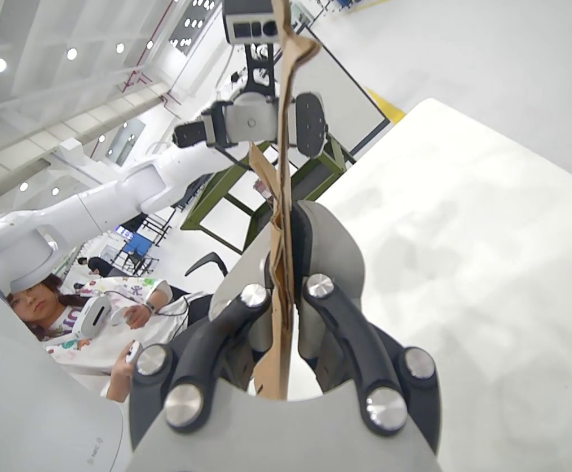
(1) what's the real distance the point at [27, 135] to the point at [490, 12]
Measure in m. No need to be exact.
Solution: 6.3 meters
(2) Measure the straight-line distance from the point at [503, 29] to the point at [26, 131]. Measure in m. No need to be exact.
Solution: 6.3 meters
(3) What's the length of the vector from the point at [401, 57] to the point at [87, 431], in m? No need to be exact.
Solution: 2.6 meters
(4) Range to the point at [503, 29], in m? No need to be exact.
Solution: 1.2 meters
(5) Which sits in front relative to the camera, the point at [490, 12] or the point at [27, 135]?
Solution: The point at [490, 12]
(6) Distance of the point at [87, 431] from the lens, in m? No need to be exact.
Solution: 0.4 meters
